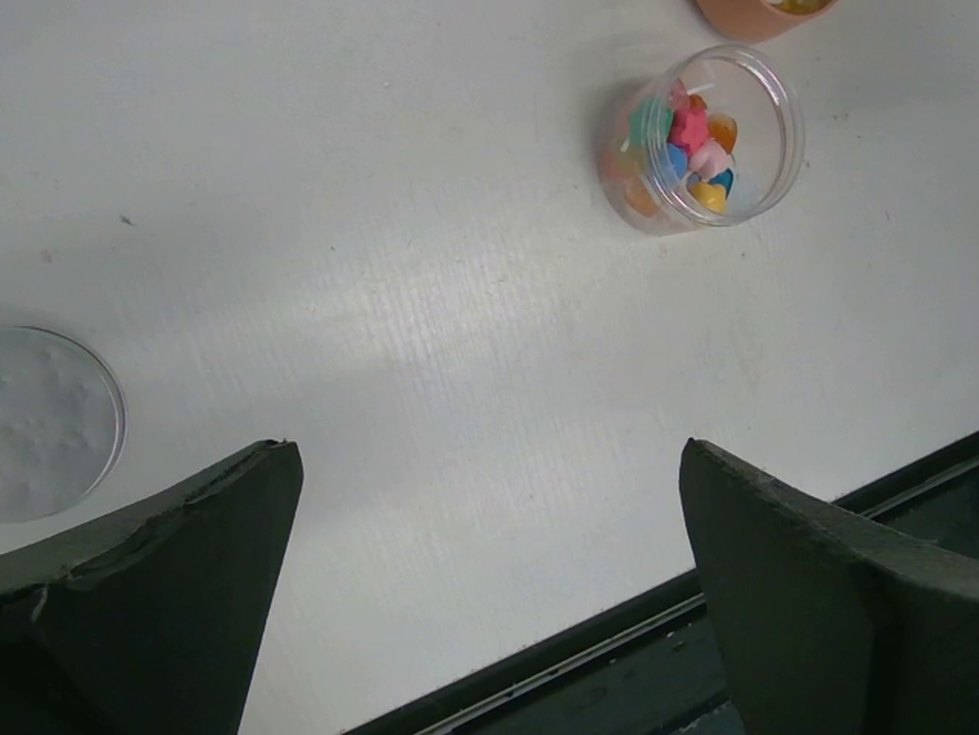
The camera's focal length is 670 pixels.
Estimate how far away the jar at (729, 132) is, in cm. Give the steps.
Actual size ≈ 10.4 cm
Edges: (604, 191), (797, 101)
Apparent size = √((797 - 604)² + (191 - 101)²) = 213 px
Distance from the camera = focal length × actual size / apparent size = 670 × 10.4 / 213 = 32.7 cm
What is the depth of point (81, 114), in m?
0.285
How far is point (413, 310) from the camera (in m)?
0.337
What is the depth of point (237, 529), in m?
0.115
